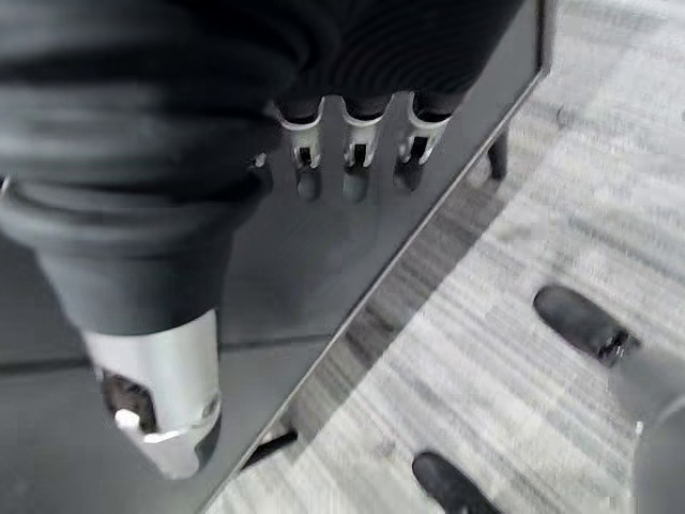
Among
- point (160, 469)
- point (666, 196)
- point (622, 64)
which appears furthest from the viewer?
point (622, 64)

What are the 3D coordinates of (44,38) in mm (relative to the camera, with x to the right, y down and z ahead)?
(-35, -29, 41)

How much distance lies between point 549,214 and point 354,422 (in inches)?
19.72

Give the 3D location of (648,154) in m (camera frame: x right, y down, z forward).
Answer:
(0.471, -0.174, 0.490)

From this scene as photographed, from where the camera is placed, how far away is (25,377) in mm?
176

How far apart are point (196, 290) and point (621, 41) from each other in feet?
2.54

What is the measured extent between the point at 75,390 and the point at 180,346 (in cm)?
18.8

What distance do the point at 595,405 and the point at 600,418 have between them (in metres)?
0.02

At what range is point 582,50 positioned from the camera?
21.89 inches

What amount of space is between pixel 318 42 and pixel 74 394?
0.782ft

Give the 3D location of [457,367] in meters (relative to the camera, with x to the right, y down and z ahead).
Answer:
(0.222, 0.160, 0.572)

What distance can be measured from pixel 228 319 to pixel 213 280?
0.633 feet

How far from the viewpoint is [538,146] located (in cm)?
56.6

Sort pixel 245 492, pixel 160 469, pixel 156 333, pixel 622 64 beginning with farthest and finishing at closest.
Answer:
pixel 245 492
pixel 622 64
pixel 160 469
pixel 156 333

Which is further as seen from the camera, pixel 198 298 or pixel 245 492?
pixel 245 492

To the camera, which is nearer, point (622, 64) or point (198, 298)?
point (198, 298)

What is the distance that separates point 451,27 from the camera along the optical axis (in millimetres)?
71

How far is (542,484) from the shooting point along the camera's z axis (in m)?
0.49

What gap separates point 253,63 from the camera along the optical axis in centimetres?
5.6

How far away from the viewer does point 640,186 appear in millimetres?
489

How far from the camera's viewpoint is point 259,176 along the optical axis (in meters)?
0.07

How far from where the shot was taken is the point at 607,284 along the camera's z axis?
1.609 feet

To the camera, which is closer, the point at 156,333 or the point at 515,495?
the point at 156,333
